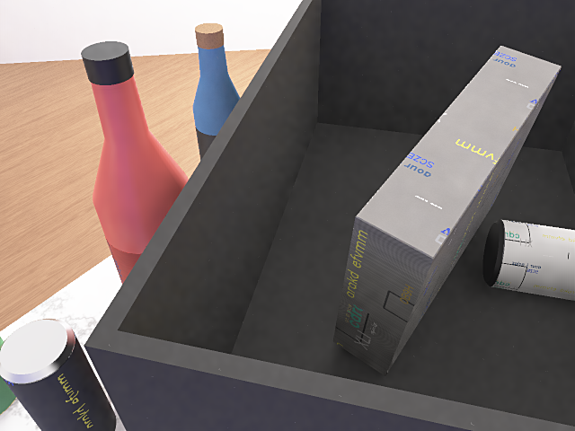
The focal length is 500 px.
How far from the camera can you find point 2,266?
6.038ft

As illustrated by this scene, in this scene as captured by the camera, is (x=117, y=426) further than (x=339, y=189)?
No

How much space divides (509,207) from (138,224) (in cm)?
49.3

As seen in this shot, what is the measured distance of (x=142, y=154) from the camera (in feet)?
1.180

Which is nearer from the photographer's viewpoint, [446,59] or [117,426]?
[117,426]

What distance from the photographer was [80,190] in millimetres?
2169

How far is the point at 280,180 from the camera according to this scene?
23.72 inches

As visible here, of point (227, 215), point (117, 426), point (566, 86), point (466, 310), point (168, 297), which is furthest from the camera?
point (566, 86)

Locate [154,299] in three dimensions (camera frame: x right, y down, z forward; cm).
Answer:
(-8.0, 5.0, 29.6)

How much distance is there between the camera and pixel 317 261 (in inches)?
23.09

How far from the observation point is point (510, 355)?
1.609 ft

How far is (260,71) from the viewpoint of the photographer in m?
0.478

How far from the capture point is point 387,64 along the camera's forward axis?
2.380ft

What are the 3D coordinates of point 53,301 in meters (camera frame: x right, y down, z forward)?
(-0.259, 0.095, 0.550)

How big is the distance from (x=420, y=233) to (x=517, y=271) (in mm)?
229

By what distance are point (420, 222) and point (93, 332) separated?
8.53 inches

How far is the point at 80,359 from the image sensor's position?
366mm

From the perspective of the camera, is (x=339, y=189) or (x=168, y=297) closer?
(x=168, y=297)

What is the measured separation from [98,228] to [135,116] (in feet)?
5.812

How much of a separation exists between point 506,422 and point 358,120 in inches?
24.72

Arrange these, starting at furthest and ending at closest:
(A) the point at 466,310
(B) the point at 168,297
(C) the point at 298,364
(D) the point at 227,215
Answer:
(A) the point at 466,310 → (C) the point at 298,364 → (D) the point at 227,215 → (B) the point at 168,297

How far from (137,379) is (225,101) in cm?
37.5

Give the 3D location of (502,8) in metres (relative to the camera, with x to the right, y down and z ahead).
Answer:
(0.278, -0.267, 0.641)
